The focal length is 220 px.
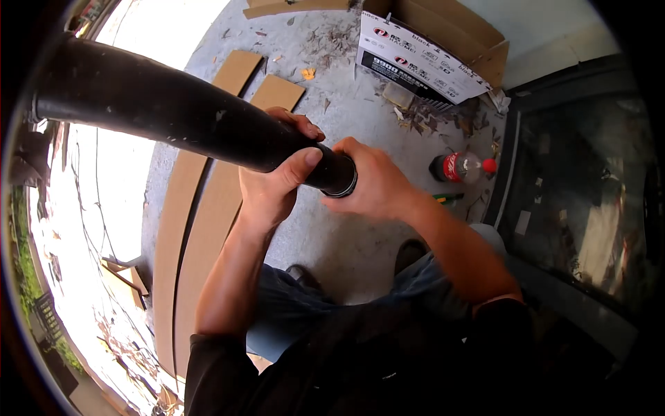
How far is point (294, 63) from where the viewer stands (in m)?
0.623

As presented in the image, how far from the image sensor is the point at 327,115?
0.656 m

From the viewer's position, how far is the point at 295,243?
71.6 cm

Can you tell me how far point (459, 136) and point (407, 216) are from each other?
0.597 m

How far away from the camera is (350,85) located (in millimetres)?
643

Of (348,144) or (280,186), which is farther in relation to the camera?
(348,144)

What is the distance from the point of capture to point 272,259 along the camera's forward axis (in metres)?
0.725

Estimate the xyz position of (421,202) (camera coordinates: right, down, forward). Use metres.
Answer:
(0.115, -0.011, 0.269)

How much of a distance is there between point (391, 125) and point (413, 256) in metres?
0.457

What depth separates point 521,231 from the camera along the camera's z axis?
19.71 inches

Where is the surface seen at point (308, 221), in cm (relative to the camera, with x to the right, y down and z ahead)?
(-8.7, 3.7, 70.6)

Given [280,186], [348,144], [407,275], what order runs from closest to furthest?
[280,186], [348,144], [407,275]

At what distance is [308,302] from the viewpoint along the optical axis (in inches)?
17.58

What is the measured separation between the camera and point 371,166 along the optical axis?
0.861 feet

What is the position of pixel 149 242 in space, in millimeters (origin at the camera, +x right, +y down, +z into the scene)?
(-873, 154, 719)

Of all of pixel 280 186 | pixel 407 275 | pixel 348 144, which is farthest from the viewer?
pixel 407 275

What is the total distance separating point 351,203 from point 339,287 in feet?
1.750

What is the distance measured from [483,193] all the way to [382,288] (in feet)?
1.803

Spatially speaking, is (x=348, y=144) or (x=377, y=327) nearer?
(x=348, y=144)

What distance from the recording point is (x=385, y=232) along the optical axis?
27.91 inches

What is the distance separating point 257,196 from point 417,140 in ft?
2.088

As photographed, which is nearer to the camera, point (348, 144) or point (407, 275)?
point (348, 144)

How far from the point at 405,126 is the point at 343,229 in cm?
40.7
